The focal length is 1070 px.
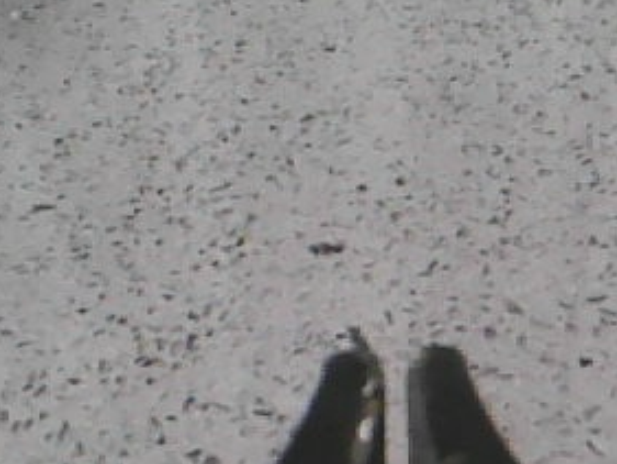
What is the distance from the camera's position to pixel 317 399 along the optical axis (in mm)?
102

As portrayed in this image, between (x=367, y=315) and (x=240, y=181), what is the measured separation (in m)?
0.043

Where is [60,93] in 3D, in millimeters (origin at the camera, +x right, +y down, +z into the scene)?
(-53, -30, 233)

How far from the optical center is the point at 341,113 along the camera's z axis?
0.222m

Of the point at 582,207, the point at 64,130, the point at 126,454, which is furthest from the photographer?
the point at 64,130

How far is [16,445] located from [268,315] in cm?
4.3

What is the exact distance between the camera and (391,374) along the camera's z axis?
105mm

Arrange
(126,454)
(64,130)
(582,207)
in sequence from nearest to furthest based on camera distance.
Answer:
1. (126,454)
2. (582,207)
3. (64,130)

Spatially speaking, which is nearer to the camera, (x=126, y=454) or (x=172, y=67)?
(x=126, y=454)

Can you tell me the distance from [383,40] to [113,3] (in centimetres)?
6.8

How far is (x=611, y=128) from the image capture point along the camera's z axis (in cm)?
21.4

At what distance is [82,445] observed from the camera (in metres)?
0.164

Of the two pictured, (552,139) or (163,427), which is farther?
(552,139)

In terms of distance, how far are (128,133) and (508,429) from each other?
102 mm

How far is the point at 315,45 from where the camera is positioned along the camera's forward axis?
243 mm

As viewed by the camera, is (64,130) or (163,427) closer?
(163,427)

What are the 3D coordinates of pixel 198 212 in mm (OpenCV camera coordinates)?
(-20, -4, 201)

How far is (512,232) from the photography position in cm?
19.3

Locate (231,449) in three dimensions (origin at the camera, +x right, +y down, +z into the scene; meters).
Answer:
(-0.011, 0.031, 0.162)

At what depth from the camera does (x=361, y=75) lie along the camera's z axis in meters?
0.232

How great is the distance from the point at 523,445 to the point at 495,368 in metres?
0.015

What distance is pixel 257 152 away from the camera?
0.214 m

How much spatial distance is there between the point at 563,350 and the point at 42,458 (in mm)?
80
